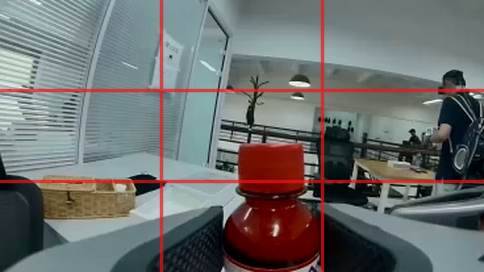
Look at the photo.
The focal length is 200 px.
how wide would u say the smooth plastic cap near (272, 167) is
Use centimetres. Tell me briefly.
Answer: Just about 2.8 centimetres.
